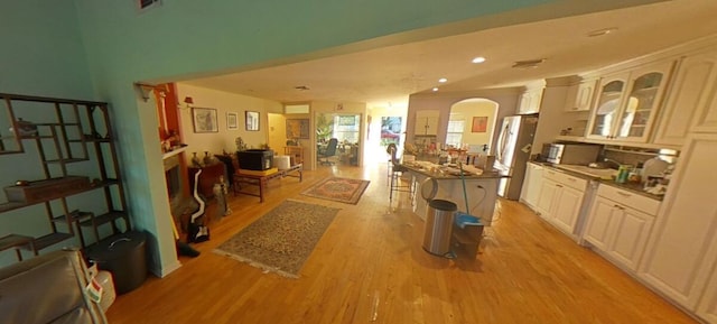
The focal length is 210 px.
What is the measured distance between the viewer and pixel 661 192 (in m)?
1.98

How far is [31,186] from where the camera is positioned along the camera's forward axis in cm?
144

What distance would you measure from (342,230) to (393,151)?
222 cm

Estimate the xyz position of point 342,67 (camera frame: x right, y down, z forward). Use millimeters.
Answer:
(-220, -1272, 2779)

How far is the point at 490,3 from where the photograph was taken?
2.26ft

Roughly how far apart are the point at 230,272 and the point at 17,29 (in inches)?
96.4

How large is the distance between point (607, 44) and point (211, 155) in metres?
6.12

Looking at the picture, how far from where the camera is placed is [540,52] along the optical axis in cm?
221

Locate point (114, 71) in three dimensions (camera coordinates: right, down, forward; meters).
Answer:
(-2.08, -0.78, 1.76)

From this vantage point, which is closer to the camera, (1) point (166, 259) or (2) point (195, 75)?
(2) point (195, 75)

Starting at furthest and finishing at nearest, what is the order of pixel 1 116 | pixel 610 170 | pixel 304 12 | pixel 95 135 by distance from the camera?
1. pixel 610 170
2. pixel 95 135
3. pixel 1 116
4. pixel 304 12

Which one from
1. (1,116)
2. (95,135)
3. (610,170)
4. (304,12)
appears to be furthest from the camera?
(610,170)

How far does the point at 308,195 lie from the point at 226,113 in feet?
9.21

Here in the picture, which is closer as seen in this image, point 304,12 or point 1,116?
point 304,12

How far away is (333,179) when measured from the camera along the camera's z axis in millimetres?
5473

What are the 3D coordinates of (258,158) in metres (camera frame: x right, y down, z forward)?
(-1.89, -0.06, 3.88)

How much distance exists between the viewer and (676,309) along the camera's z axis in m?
1.81

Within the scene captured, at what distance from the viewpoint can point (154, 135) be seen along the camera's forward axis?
1.87m

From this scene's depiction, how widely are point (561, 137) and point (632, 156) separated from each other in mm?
860

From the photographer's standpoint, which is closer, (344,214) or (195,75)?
(195,75)

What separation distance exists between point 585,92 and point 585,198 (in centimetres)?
177

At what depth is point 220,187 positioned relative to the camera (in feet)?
10.7

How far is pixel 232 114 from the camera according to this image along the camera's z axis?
5.00 meters
